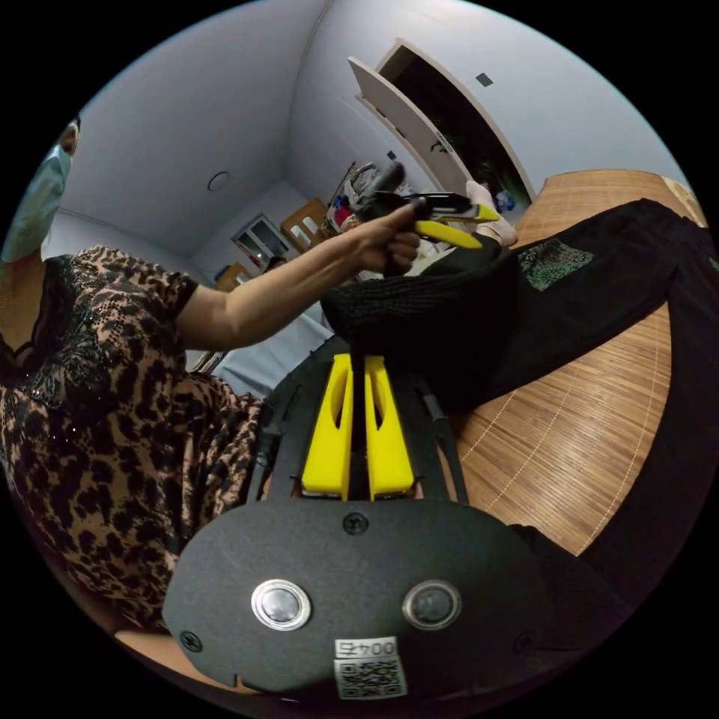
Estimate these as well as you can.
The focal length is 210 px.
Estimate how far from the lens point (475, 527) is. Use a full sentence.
Seen from the camera, point (475, 527) lies at a depth of 0.04 m.

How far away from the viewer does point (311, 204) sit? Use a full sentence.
The camera is separated from point (311, 204) by 3.61 m.

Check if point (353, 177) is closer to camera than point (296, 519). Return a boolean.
False

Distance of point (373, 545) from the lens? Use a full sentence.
From where the picture was taken, point (373, 545) is about 0.04 m away.

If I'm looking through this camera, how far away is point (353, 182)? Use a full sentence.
The estimated depth of point (353, 182) from the camera is 2.14 m.

